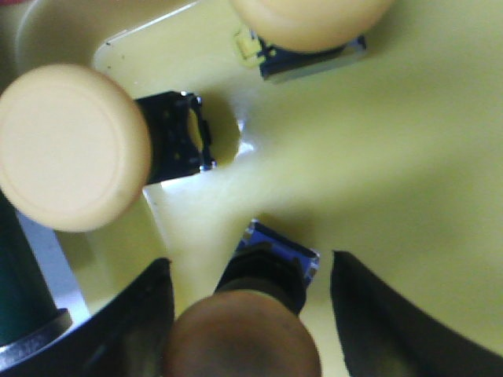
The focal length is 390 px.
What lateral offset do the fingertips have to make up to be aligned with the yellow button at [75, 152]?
42 millimeters to the left to line up with the yellow button at [75, 152].
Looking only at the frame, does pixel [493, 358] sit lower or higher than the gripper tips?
Pixel [493, 358] is lower in the frame.
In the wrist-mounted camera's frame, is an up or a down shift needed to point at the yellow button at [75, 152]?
Camera frame says up.
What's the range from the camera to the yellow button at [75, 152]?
Around 87 millimeters.
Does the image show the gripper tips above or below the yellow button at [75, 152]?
The gripper tips appear below the yellow button at [75, 152] in the image.
